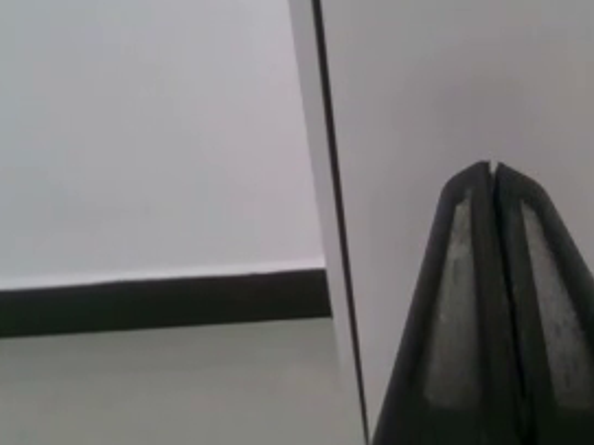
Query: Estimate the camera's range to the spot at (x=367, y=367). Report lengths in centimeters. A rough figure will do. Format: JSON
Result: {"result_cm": 50}
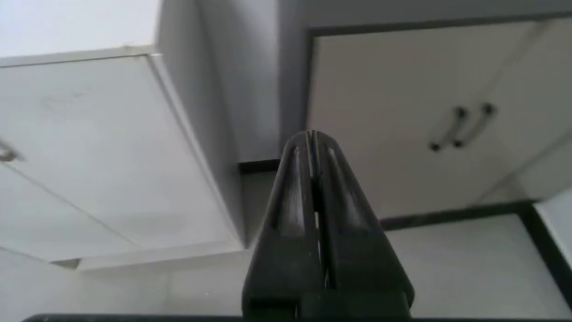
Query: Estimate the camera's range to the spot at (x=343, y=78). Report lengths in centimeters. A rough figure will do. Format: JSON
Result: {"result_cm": 45}
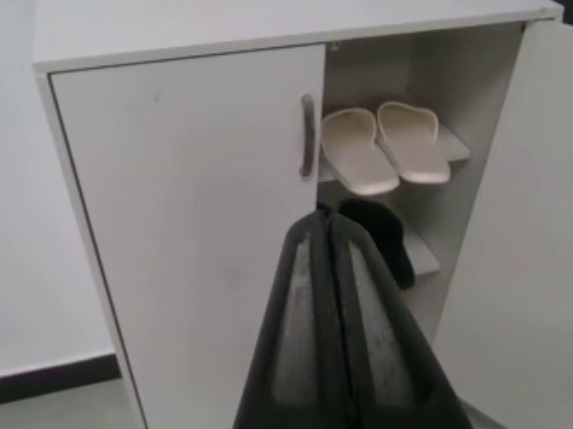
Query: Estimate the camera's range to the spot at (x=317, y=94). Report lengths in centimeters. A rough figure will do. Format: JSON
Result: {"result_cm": 64}
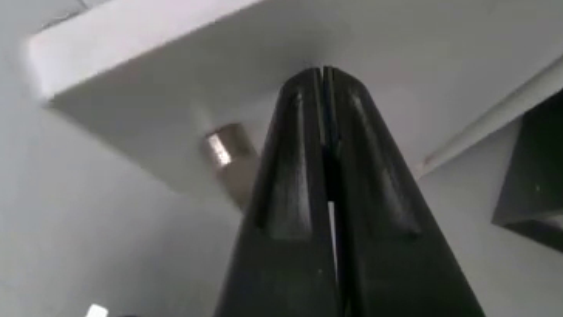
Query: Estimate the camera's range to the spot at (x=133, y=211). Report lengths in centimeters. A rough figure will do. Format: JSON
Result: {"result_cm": 98}
